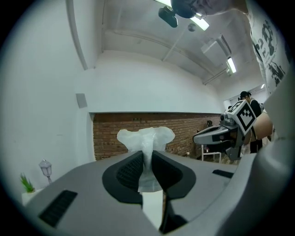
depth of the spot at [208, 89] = 3.17 metres.
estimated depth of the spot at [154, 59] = 2.03 metres.
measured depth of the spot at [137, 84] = 1.56 metres.
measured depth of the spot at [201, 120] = 2.34 metres.
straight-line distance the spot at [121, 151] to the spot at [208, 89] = 5.08 metres.
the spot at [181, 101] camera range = 1.98 metres.
